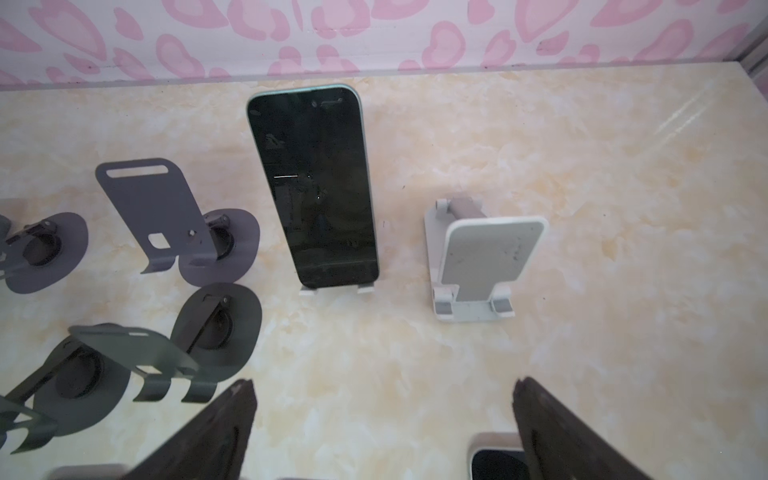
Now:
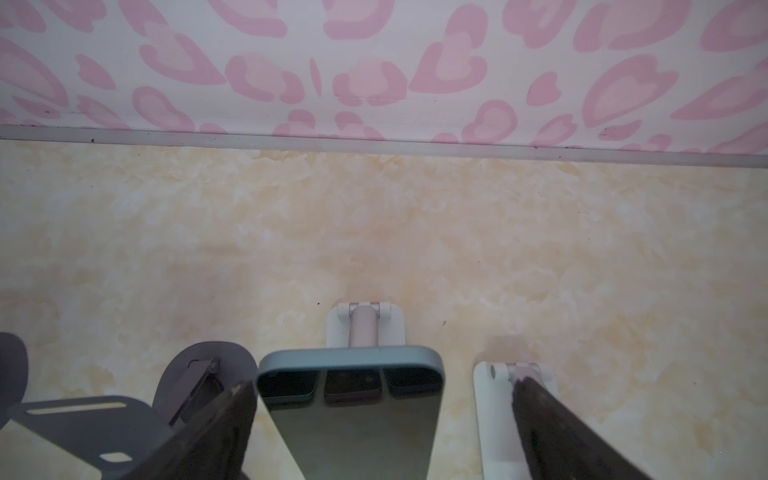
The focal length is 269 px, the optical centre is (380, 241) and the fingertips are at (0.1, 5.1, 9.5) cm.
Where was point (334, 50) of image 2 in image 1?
out of view
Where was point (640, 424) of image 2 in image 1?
[558, 243]
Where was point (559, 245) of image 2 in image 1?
[499, 129]
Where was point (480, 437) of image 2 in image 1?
[428, 256]
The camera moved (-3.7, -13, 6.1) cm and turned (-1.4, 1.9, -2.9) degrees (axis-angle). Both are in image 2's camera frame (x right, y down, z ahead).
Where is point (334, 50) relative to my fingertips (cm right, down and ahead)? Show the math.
Same point in image 1: out of view, so can't triangulate
Depth by eye ≈ 24.4 cm
Right of the camera ≈ -4.2 cm
Down from the camera ≈ -16.2 cm
Offset = (right, down, depth) - fingertips = (-4.2, -16.2, 24.4) - (0.1, 5.1, 9.5) = (-4.3, -21.3, 14.9) cm
Between the fingers? no
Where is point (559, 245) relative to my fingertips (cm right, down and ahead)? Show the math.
Same point in image 1: (499, 129)
Lens distortion: small, but non-square pixels can throw off triangulation
Depth by eye ≈ 26.6 cm
Right of the camera = (x - centre x) · depth / focal length = (559 - 380) · 26.6 / 269 = 17.7 cm
Down from the camera = (y - centre y) · depth / focal length = (245 - 241) · 26.6 / 269 = 0.4 cm
Offset = (right, down, depth) - fingertips = (17.7, 0.4, 26.6) - (0.1, 5.1, 9.5) = (17.6, -4.7, 17.1) cm
Between the fingers? no
